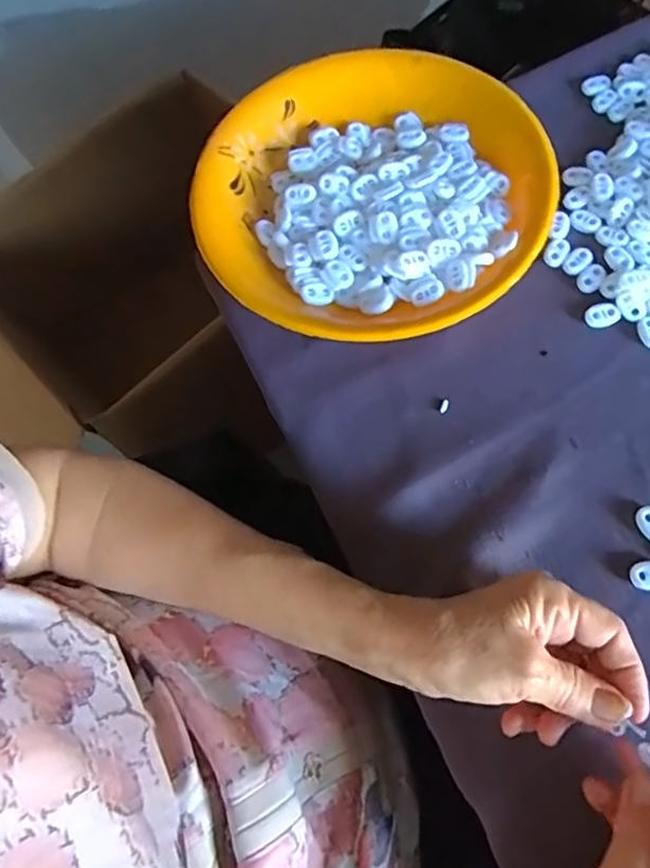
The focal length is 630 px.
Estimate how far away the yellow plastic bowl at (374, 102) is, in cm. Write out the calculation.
Opposite edges: (189, 194), (559, 194)
Actual span ≈ 25.8 cm
Span in the image = 559 − 189 = 370 px
Distance = focal length × actual span / span in the image = 630 × 25.8 / 370 = 43.9 cm
